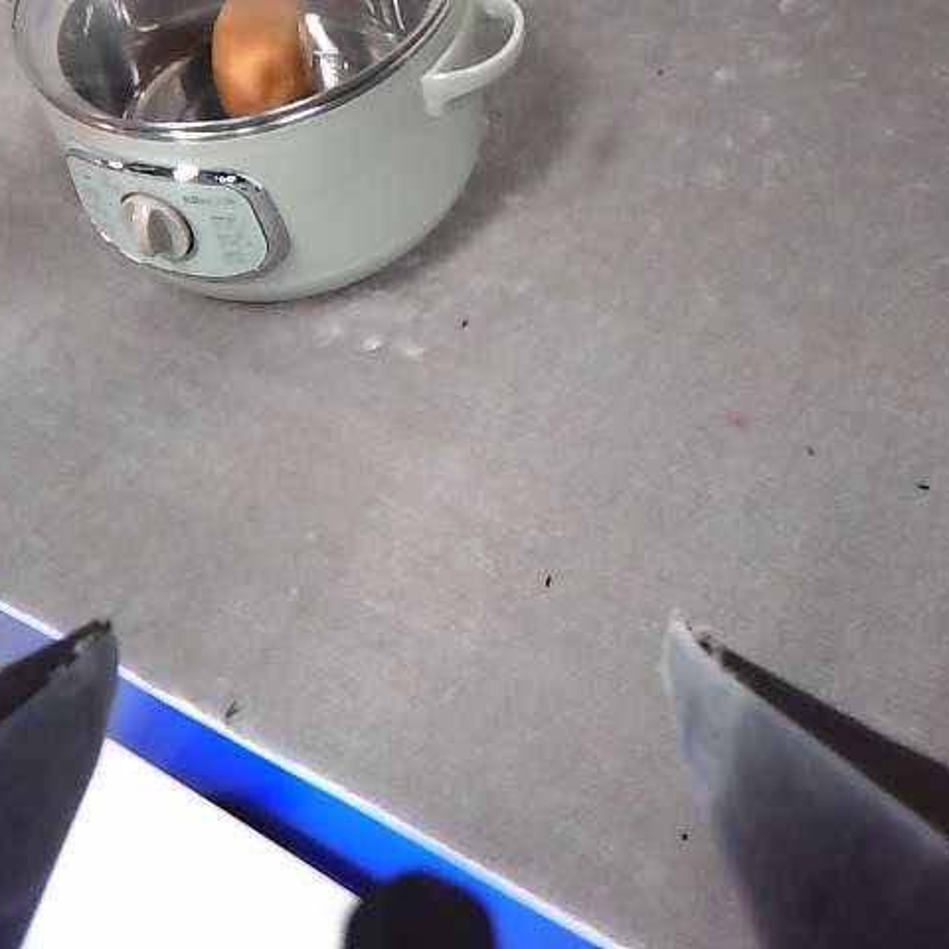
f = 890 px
**Question:** Sharing only one half of the picture, right or left, which half would mostly leave out the knob seen at (161,232)? Return JSON.
**Answer:** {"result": "right"}

**Question:** A crop window starts centred on the image; to bring it closer to the orange-brown potato seen at (261,68), should it slide right or left? Return JSON.
**Answer:** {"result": "left"}

